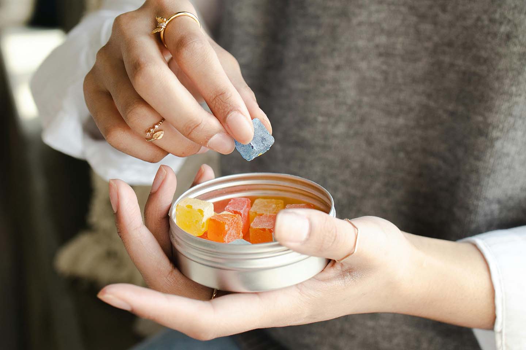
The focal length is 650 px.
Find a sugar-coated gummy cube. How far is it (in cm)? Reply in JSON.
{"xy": [256, 142], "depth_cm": 32.3}
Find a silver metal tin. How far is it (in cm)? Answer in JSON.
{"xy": [248, 257], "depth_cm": 27.4}
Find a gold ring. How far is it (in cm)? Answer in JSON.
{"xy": [166, 21], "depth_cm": 32.8}
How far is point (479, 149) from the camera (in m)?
0.388
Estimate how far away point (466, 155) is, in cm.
39.7
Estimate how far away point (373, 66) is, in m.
0.434
